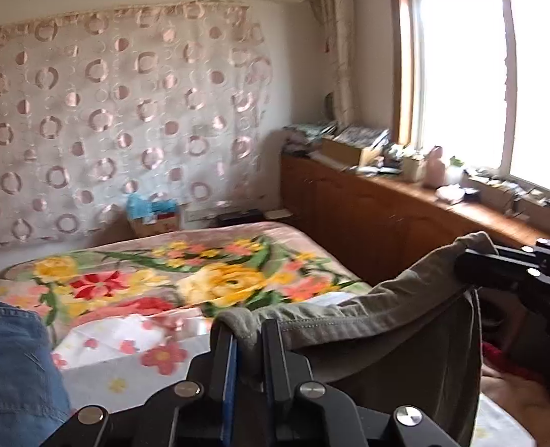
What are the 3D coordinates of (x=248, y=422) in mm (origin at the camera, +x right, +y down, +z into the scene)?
(-9, 78, 105)

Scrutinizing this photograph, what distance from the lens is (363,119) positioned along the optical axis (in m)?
2.067

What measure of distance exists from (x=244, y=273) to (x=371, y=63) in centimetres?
167.6

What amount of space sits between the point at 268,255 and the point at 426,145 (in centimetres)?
128.3

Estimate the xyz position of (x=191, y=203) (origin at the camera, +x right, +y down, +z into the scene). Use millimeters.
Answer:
(-566, -141, 2079)

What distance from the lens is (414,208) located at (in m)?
1.421

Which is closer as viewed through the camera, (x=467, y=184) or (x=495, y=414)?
(x=495, y=414)

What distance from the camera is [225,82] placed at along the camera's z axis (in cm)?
192.5

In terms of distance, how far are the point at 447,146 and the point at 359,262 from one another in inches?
35.53

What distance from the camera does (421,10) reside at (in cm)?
147.8

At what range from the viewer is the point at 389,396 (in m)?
0.130

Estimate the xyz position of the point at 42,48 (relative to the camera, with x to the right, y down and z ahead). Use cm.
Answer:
(-133.6, -109.9, 126.3)

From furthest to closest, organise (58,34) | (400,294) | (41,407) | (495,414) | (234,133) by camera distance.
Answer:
(234,133)
(58,34)
(495,414)
(41,407)
(400,294)

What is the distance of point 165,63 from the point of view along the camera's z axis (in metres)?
1.702

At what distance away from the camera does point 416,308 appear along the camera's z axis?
14.5 centimetres

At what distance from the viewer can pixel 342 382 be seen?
129 mm

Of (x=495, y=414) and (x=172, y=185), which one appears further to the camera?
(x=172, y=185)

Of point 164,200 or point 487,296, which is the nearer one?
point 487,296

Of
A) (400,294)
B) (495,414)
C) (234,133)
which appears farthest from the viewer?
(234,133)

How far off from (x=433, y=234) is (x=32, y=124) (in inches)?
89.24

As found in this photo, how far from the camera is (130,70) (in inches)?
63.48

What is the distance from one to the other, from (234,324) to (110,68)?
1990mm

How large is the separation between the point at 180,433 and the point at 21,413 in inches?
10.02
